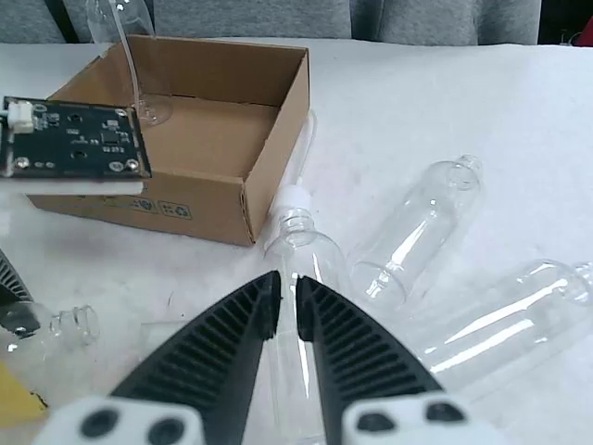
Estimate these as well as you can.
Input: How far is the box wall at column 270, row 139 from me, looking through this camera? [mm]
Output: 270 mm
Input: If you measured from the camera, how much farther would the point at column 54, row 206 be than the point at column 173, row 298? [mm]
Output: 46 mm
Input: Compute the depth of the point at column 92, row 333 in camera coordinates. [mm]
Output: 232 mm
